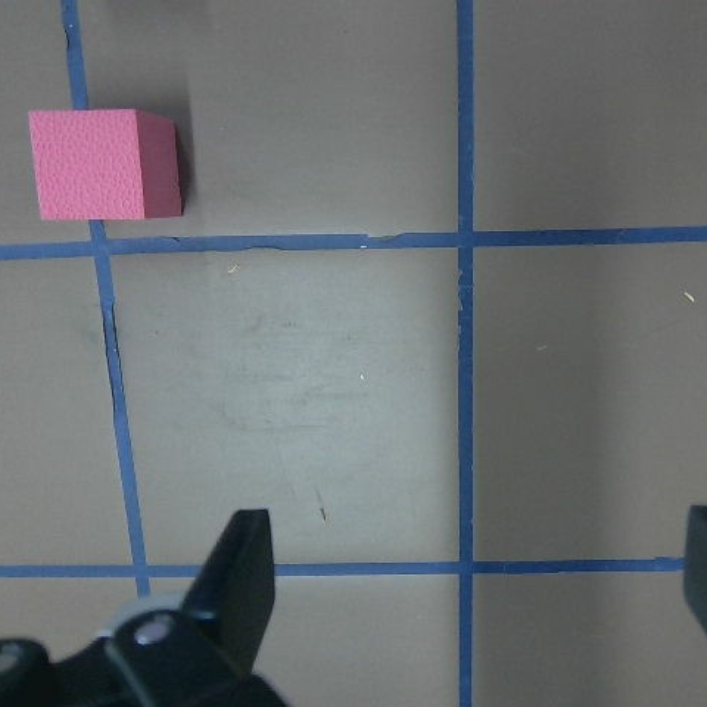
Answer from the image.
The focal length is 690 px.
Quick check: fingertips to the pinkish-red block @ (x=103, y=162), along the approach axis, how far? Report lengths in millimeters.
Around 241 millimeters

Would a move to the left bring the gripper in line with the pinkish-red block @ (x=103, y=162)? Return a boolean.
True

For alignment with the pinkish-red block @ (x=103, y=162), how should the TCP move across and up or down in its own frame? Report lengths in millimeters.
196 millimeters to the left; 95 millimeters up

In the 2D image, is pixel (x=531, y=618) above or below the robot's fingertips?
Below

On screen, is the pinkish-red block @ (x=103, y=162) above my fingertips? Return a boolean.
True

